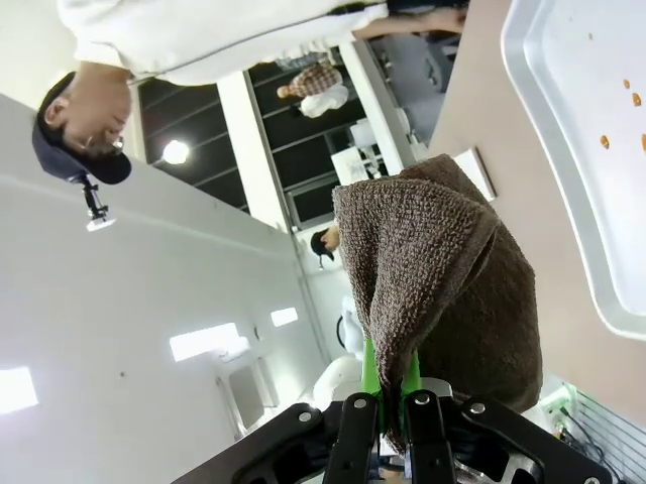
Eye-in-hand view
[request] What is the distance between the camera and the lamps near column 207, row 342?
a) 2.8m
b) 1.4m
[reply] a) 2.8m
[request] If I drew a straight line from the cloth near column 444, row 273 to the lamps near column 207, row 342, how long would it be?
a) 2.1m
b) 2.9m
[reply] b) 2.9m
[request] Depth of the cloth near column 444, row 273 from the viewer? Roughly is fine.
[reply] 0.1m
